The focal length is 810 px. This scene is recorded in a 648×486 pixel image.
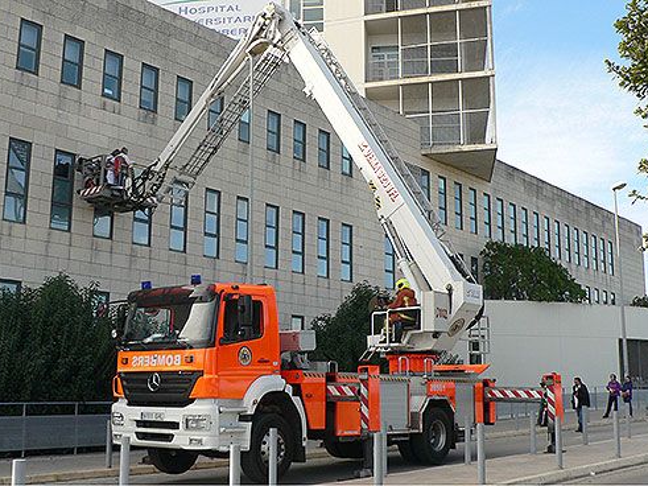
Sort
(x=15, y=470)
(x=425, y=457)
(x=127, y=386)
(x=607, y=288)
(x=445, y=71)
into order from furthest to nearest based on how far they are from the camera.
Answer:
1. (x=607, y=288)
2. (x=445, y=71)
3. (x=425, y=457)
4. (x=127, y=386)
5. (x=15, y=470)

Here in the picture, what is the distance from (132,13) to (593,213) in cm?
4129

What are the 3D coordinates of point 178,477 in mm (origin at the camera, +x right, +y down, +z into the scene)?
(-2640, 4261, 14593)

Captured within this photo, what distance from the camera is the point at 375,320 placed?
1754cm

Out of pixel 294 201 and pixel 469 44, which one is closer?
pixel 294 201

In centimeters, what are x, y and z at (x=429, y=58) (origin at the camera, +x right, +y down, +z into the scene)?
(495, -864, 3814)

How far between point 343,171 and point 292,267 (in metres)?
5.70

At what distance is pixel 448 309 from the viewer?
16.8 metres

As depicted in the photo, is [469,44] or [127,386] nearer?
[127,386]

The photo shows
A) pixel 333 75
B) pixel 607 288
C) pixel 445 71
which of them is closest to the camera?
pixel 333 75

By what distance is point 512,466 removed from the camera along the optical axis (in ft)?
47.5

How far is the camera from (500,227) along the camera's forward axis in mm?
44453

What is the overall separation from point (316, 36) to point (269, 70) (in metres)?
2.58

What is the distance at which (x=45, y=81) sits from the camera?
22.2m

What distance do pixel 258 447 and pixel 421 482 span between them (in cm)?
262

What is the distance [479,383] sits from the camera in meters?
17.8

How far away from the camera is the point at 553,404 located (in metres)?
17.0

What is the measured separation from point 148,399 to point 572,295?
3252cm

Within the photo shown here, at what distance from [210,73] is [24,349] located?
43.2ft

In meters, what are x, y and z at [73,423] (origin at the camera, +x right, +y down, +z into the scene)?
(-5.54, 3.98, 17.65)

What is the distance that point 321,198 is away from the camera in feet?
105

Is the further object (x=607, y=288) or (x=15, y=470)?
(x=607, y=288)

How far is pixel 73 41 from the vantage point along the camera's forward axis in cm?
2329
